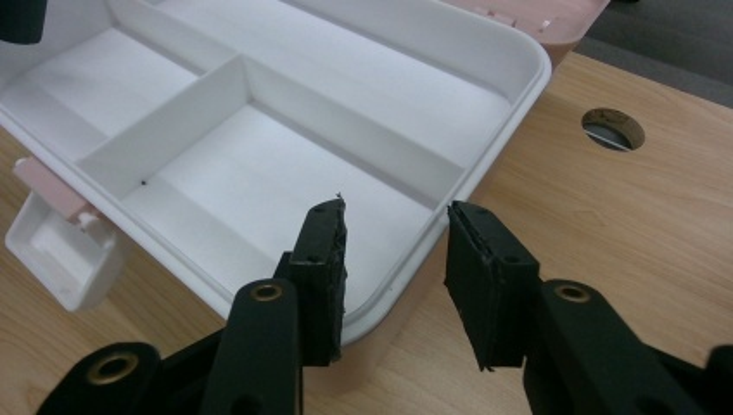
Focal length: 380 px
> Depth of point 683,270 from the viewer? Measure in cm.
23.9 centimetres
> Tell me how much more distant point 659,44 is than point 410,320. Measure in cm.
110.4 centimetres
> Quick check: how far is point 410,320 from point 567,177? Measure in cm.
16.4 centimetres
